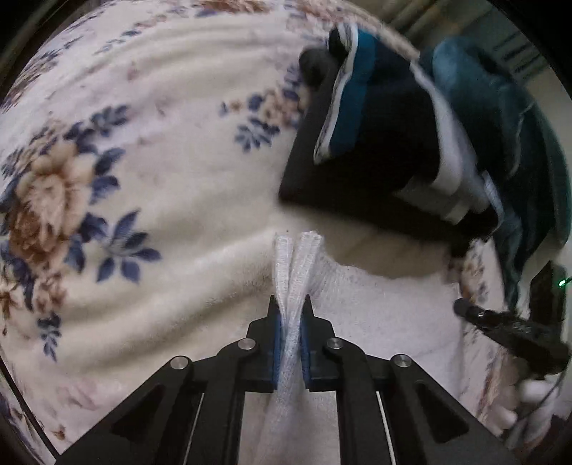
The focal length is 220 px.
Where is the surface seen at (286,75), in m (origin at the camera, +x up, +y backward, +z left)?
(0.234, -0.239, 0.006)

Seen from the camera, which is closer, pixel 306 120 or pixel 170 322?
pixel 170 322

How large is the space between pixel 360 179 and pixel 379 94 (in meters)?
0.077

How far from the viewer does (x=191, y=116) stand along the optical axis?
0.172 m

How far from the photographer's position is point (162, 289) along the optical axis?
0.442 ft

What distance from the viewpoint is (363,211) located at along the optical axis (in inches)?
8.26

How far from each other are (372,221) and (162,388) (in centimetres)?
22.9

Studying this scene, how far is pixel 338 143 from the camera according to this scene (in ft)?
0.480

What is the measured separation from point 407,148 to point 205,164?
16.7 centimetres

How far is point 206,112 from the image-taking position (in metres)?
0.180

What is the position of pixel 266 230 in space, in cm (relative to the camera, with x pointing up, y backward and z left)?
(1.0, -18.4, 2.1)

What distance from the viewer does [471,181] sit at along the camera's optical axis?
15.6cm

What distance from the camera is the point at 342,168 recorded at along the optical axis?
0.166m

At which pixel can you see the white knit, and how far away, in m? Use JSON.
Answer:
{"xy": [375, 315], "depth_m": 0.209}

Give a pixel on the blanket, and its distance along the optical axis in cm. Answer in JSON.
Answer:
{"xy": [161, 200], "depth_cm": 14.8}

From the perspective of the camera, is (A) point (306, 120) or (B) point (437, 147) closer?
(B) point (437, 147)

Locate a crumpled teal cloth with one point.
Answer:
(501,118)

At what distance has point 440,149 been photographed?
14.1cm

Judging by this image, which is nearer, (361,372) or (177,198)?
(361,372)

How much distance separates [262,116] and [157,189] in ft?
0.440
